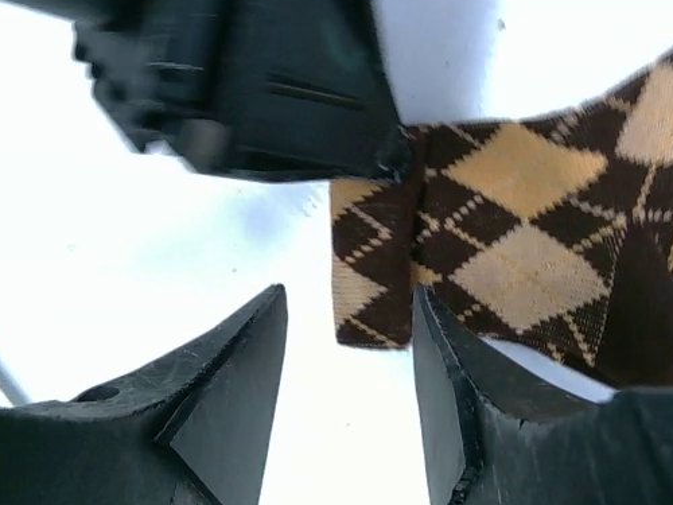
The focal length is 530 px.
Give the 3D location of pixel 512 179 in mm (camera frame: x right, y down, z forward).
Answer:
(59, -24, 174)

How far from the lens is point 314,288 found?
216mm

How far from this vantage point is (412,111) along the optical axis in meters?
0.192

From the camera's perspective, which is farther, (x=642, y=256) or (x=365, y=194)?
(x=365, y=194)

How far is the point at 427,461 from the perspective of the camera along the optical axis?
11.8 centimetres

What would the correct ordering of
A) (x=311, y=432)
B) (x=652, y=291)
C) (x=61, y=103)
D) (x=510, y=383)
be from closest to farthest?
1. (x=510, y=383)
2. (x=652, y=291)
3. (x=311, y=432)
4. (x=61, y=103)

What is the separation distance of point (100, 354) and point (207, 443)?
0.688ft

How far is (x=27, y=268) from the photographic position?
28.0 cm

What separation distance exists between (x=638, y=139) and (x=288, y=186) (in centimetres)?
12.8

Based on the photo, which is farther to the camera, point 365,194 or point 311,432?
point 311,432

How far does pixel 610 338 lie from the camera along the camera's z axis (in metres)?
0.162

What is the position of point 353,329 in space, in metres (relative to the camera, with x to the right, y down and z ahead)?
(0.006, 0.027, 0.188)

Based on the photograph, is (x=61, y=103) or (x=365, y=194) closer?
(x=365, y=194)

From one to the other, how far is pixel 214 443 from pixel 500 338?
0.420ft

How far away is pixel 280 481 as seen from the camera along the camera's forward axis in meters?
0.231

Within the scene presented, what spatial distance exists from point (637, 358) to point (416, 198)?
86 millimetres

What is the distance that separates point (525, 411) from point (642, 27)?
0.490ft

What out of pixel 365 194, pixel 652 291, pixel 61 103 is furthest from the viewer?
pixel 61 103

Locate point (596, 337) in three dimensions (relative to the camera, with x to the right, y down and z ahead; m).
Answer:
(0.083, 0.027, 0.165)

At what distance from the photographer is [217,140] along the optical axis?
0.377 ft

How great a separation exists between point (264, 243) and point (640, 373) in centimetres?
14.5

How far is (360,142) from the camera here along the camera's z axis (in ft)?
0.497

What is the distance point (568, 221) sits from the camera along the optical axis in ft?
0.544
